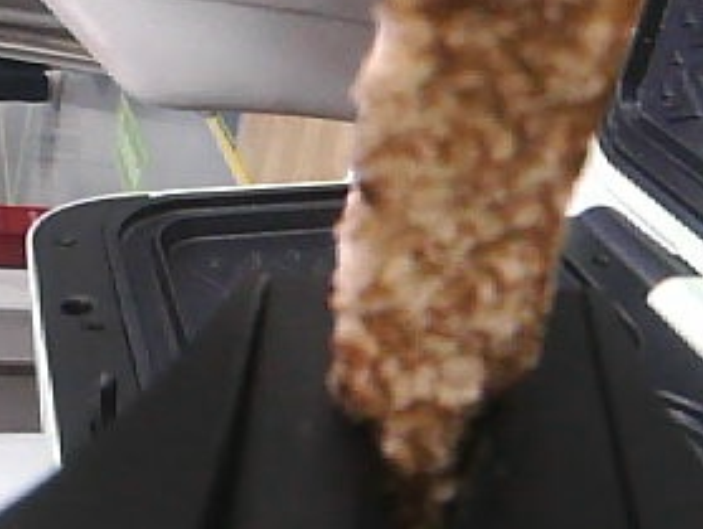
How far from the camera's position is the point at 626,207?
0.406 m

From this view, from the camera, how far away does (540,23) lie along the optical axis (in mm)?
79

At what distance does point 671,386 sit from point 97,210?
177 mm

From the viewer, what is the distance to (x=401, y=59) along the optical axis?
8.2 centimetres

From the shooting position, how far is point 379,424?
0.317ft

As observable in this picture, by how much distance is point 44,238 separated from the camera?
368mm

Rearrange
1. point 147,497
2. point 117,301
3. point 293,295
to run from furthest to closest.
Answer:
point 117,301 → point 293,295 → point 147,497

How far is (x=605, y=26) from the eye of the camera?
0.080 m

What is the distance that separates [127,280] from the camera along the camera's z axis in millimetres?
352

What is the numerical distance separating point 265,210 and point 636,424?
30.2 cm

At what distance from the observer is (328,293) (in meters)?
0.112

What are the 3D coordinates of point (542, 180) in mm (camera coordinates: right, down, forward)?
(13, -6, 86)

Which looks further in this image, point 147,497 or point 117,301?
point 117,301

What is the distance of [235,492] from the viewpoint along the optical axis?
3.50 inches

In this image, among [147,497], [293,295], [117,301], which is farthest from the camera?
[117,301]

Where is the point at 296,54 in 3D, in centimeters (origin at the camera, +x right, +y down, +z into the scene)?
(-6.4, -24.0, 140.7)

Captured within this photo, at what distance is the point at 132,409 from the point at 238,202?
30.0cm

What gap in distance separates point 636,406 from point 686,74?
0.307 metres

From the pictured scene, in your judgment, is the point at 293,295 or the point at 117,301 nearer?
the point at 293,295

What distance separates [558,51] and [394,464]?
35mm

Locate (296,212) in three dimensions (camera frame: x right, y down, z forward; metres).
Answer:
(-0.017, -0.016, 0.391)
